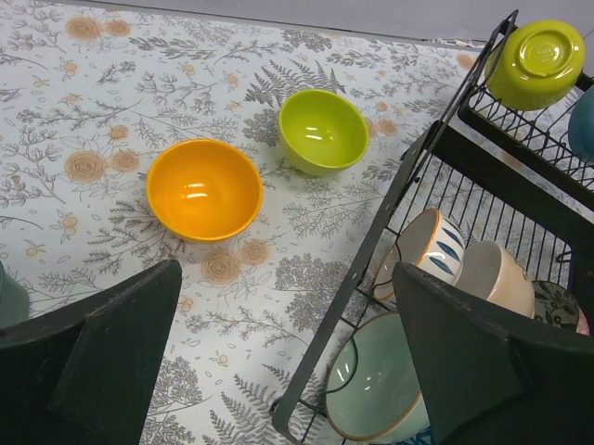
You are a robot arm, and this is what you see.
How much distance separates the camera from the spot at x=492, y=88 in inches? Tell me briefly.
Roughly 19.2 inches from the viewpoint.
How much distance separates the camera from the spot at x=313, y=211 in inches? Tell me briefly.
Roughly 17.5 inches from the viewpoint.
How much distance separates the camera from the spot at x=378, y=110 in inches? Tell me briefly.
Roughly 21.3 inches from the viewpoint.
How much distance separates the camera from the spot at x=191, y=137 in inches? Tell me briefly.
Roughly 17.2 inches from the viewpoint.
